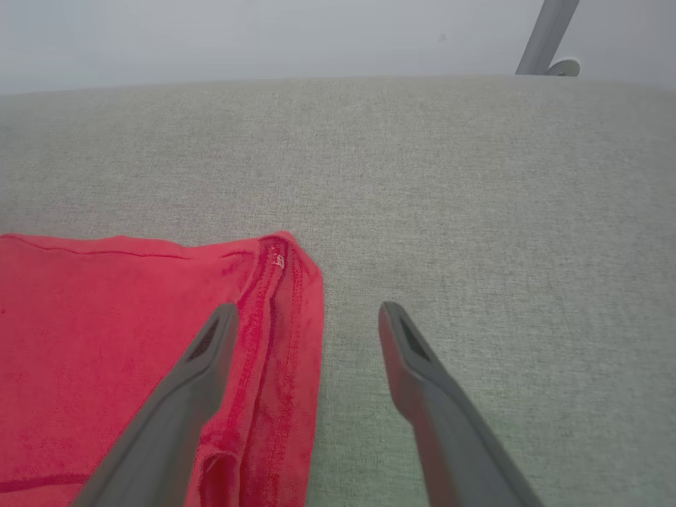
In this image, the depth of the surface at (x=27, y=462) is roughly 14 centimeters.
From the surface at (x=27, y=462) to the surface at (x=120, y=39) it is 47 centimeters.
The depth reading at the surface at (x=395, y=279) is 19 centimeters.
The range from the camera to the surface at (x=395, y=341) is 9 centimeters.
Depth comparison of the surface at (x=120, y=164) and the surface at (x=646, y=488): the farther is the surface at (x=120, y=164).
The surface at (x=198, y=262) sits 19 centimeters from the camera.
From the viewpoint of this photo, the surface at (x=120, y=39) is 40 centimeters away.
